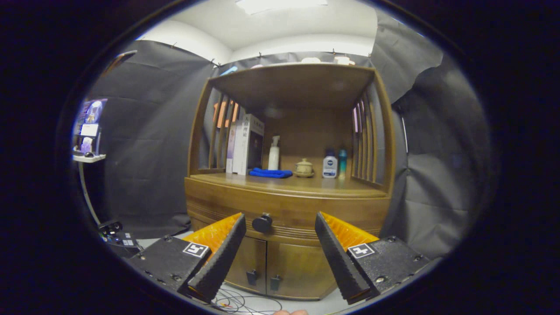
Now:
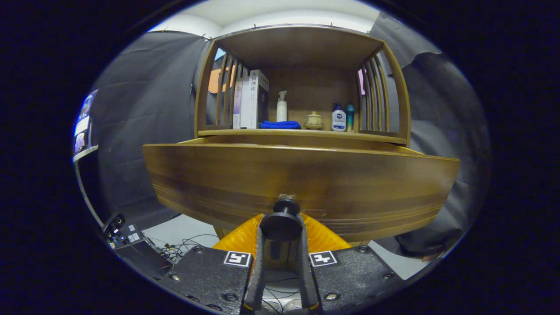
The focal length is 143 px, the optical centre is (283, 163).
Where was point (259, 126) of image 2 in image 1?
[248, 173]
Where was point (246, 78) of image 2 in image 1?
[240, 122]
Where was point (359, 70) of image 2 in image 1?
[354, 106]
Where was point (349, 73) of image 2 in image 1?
[344, 110]
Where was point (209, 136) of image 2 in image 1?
[197, 182]
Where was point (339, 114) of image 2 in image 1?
[330, 161]
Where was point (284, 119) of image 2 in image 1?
[275, 165]
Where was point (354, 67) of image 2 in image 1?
[348, 103]
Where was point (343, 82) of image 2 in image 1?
[337, 124]
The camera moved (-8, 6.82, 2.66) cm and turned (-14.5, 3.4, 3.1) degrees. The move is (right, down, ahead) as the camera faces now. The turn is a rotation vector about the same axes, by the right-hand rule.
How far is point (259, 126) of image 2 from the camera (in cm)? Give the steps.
Match in image 1: (248, 173)
Lens distortion: too large to triangulate
Depth by eye ≈ 51.6 cm
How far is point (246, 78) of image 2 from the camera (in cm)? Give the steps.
Match in image 1: (240, 122)
Lens distortion: too large to triangulate
Depth by eye ≈ 44.6 cm
